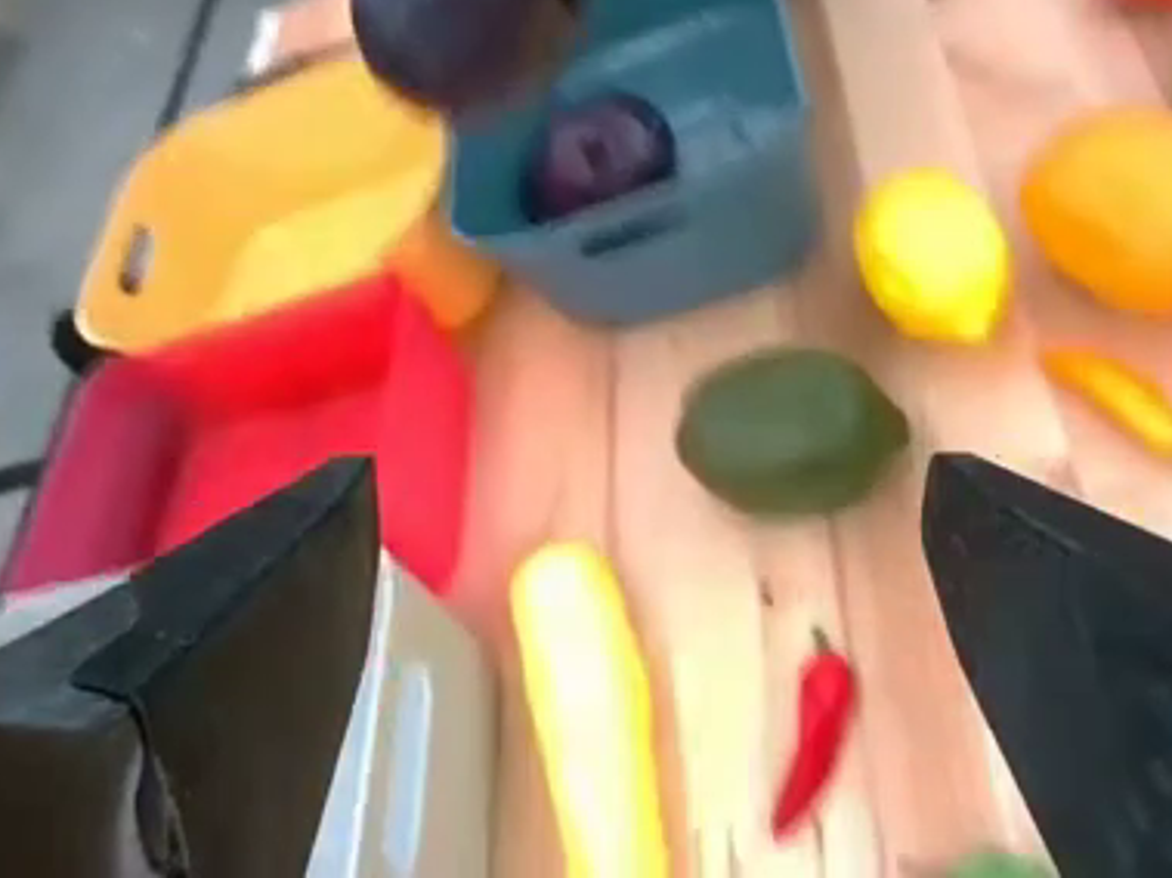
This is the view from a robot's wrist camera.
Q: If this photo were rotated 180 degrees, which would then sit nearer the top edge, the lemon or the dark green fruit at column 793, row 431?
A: the dark green fruit
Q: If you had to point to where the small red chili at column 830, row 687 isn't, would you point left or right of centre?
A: left
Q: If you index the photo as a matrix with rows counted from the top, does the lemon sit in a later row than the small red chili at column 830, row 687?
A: no
